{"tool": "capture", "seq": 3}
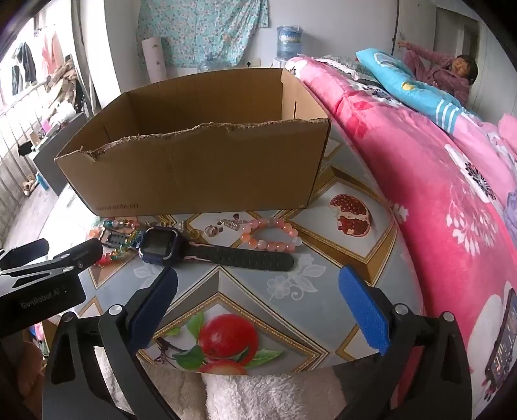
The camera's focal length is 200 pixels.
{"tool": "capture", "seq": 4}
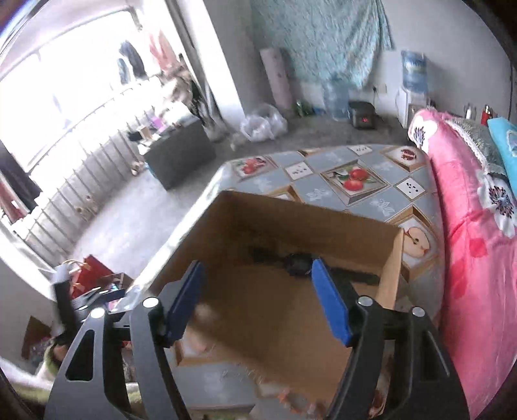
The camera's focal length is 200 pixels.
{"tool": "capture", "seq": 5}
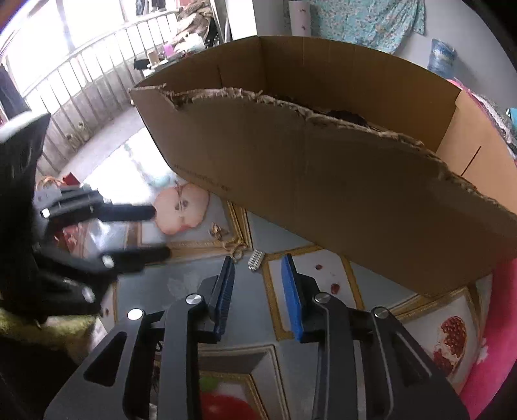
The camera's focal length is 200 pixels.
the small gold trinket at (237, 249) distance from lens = 161mm.
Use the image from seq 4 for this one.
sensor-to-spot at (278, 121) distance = 1617mm.
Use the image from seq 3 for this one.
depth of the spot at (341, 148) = 308mm.
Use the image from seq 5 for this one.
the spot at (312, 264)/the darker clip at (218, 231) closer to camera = The spot at (312, 264).
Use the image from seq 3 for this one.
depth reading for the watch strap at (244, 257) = 193mm.
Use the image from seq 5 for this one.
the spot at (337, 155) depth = 75mm.
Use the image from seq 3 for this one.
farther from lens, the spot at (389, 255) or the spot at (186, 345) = The spot at (389, 255).
